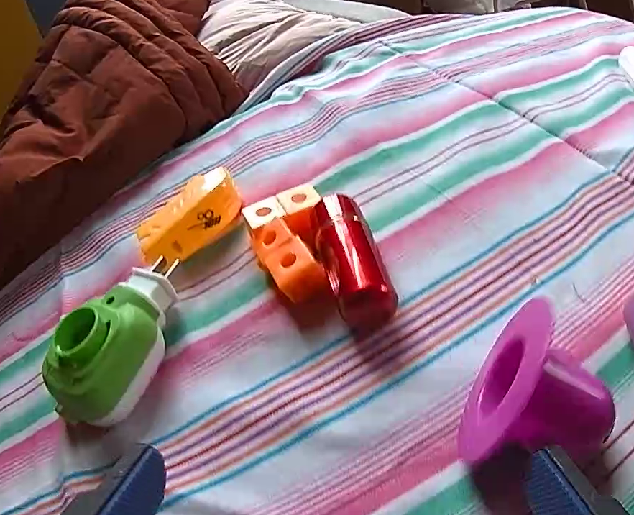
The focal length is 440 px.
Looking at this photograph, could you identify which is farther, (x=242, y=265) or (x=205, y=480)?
(x=242, y=265)

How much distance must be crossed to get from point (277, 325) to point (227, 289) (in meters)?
0.040

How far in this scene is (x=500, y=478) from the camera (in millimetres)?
127

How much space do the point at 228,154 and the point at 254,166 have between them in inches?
1.43

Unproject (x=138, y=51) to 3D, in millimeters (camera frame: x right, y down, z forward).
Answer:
(-167, -198, 359)

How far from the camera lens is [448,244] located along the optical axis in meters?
0.209

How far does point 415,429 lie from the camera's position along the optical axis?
150mm

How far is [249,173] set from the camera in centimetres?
28.9

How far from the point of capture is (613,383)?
0.137 meters

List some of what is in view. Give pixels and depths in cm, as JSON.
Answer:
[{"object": "red cylinder", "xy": [355, 262], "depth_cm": 18.7}, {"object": "brown quilt", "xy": [60, 139], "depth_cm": 31.5}, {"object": "yellow plug block", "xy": [190, 221], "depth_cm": 24.2}]

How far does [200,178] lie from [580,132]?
0.245 meters

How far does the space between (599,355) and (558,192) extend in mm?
103

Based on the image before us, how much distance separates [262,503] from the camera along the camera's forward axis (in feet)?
0.470

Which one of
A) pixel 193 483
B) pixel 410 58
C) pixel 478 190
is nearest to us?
pixel 193 483

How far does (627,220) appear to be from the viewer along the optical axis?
0.189 metres

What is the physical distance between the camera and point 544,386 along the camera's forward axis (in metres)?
0.116

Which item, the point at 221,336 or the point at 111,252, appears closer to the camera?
the point at 221,336

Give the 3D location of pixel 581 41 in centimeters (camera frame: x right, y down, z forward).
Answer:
(26.3, -23.4, 35.6)
